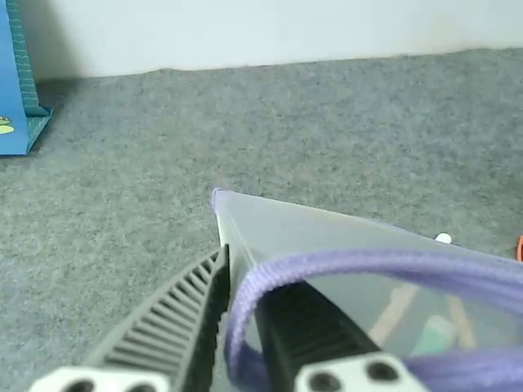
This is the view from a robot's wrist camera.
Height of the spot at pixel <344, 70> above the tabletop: 0 mm
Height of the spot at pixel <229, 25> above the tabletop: 55 mm
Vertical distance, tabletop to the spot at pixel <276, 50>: 18 mm
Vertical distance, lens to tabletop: 283 mm
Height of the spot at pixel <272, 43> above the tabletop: 27 mm
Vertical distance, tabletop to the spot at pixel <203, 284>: 181 mm
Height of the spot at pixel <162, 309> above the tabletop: 188 mm
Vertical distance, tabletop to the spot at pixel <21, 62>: 76 mm
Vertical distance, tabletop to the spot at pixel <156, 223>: 0 mm
